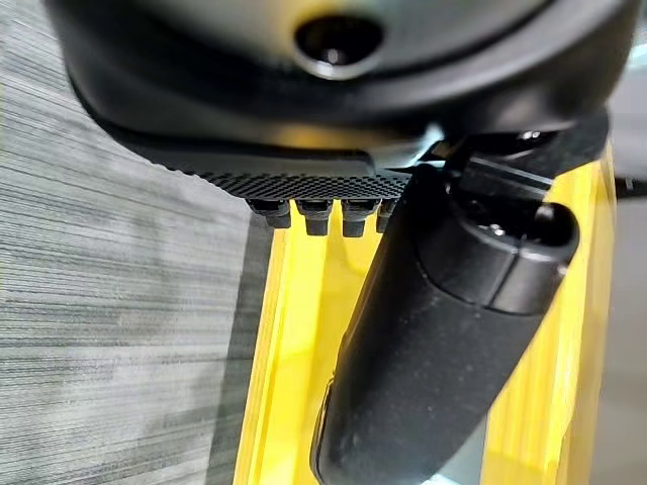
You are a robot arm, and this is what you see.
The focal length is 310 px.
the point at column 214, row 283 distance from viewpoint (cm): 62.2
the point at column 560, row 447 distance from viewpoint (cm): 23.8
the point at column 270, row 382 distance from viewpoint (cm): 51.5
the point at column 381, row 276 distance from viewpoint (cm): 7.8
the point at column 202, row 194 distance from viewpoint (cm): 59.6
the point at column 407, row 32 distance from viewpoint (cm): 4.1
